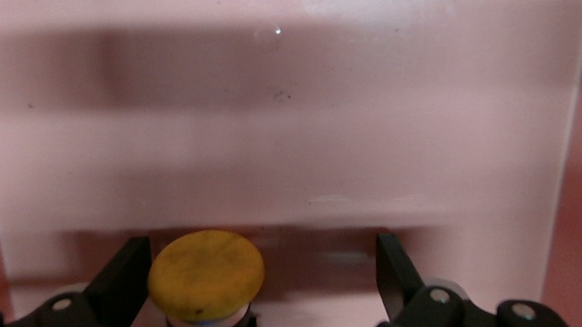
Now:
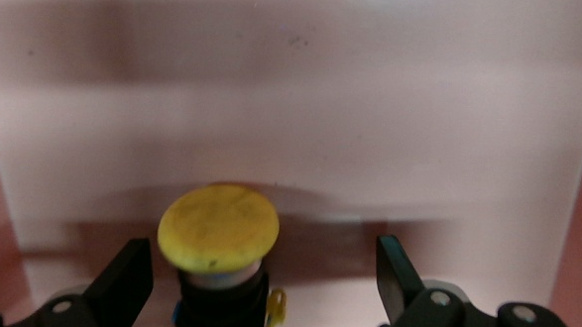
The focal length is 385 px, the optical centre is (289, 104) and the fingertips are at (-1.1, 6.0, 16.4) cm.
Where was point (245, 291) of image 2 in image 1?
out of view
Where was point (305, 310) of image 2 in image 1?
out of view
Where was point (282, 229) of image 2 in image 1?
[271, 262]
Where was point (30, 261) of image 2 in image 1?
[17, 289]
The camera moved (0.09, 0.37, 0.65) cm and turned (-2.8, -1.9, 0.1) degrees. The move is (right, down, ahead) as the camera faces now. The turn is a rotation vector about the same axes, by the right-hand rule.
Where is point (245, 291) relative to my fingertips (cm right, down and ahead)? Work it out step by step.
In image 1: out of view, so can't triangulate
Depth ≈ 12.2 cm
Right of the camera = (x - centre x) · depth / focal length = (245 - 289) · 12.2 / 385 = -1.4 cm
Down from the camera = (y - centre y) · depth / focal length = (291 - 104) · 12.2 / 385 = 5.9 cm
From the fingertips = (right, down, depth) - fingertips = (-1.4, 5.9, 12.2) - (-1.1, 6.0, 16.4) = (-0.3, -0.1, -4.2) cm
Would the fingertips close on that exact spot? maybe
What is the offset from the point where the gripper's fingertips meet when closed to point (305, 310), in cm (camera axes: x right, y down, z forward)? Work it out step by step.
In image 1: out of view, so can't triangulate
Depth ≈ 16.0 cm
Right of the camera = (x - centre x) · depth / focal length = (305 - 289) · 16.0 / 385 = 0.7 cm
Down from the camera = (y - centre y) · depth / focal length = (310 - 104) · 16.0 / 385 = 8.6 cm
From the fingertips = (right, down, depth) - fingertips = (0.7, 8.6, 16.0) - (-1.1, 6.0, 16.4) = (1.8, 2.6, -0.4) cm
Would the fingertips close on that exact spot? no
